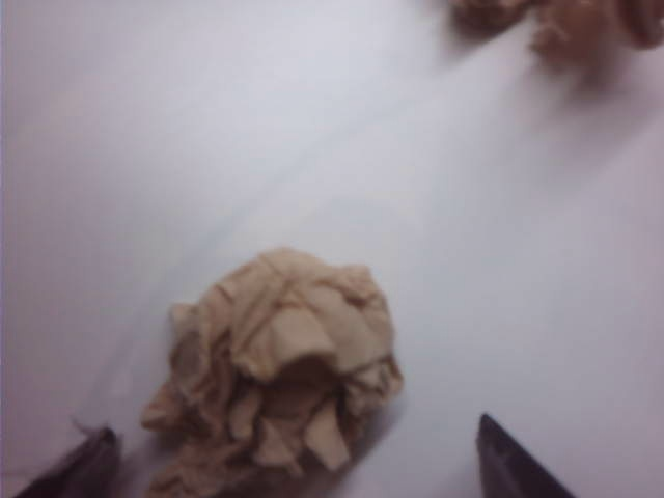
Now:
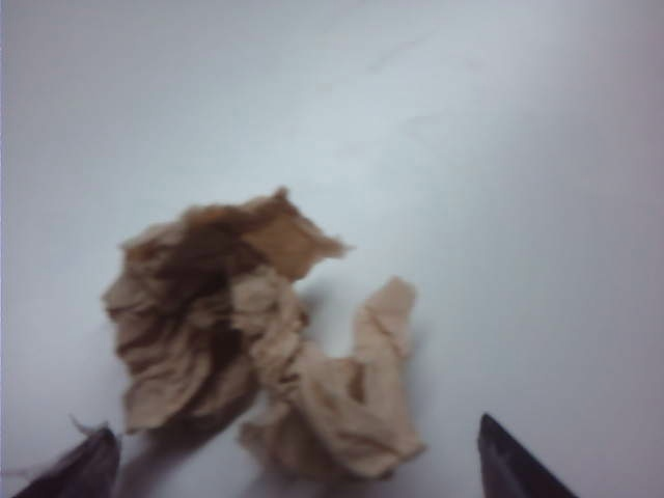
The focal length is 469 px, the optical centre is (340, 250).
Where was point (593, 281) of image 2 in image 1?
out of view
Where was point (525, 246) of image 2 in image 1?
out of view
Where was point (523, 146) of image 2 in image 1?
out of view
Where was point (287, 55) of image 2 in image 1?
out of view
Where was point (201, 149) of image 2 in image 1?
out of view
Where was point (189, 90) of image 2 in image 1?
out of view
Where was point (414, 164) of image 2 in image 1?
out of view
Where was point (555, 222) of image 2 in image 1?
out of view
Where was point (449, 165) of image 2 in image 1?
out of view
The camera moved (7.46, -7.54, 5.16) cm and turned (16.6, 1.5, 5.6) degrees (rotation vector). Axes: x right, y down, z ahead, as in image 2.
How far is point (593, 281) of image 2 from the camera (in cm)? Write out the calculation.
Same point in image 1: out of view, so can't triangulate
Depth by eye ≈ 16.1 cm
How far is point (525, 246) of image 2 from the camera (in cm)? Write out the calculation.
Same point in image 1: out of view, so can't triangulate
Depth by eye ≈ 16.3 cm
